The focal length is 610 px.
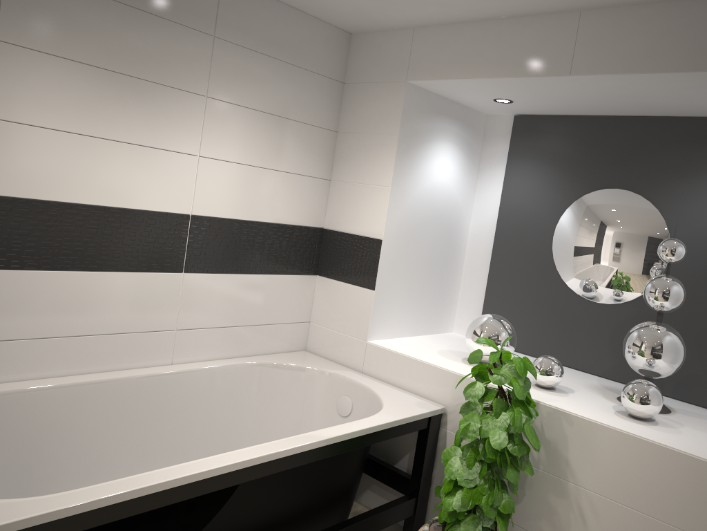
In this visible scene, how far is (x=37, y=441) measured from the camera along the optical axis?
2427mm

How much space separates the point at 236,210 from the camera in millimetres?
3097

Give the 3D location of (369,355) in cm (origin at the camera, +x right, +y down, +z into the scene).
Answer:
(9, 59, 329)

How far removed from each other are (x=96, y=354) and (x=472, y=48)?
7.32 feet

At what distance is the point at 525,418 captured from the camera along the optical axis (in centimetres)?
242

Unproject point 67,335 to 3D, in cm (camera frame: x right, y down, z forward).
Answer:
(-120, 38, 256)

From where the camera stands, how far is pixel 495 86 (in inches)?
119

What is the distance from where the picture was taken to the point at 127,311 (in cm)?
274

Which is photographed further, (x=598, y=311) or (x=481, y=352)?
(x=598, y=311)

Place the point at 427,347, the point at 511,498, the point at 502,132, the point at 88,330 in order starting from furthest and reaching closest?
the point at 502,132 > the point at 427,347 > the point at 88,330 > the point at 511,498

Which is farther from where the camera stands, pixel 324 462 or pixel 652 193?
pixel 652 193

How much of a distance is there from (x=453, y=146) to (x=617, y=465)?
194cm

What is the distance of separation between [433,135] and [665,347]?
5.27 ft

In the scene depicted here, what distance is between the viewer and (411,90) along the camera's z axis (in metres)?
3.25

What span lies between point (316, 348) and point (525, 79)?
1.85 meters

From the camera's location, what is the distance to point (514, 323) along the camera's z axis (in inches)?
143

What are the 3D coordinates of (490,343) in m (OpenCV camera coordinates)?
(0.57, 0.41, 2.54)

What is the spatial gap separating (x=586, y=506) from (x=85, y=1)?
285cm

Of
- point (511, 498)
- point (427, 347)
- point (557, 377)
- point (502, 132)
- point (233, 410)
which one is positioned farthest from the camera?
point (502, 132)

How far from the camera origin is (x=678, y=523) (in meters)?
2.26

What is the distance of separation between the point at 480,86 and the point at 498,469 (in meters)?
1.80

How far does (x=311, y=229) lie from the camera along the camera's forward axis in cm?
350

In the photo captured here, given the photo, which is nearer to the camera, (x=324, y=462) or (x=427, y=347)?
(x=324, y=462)
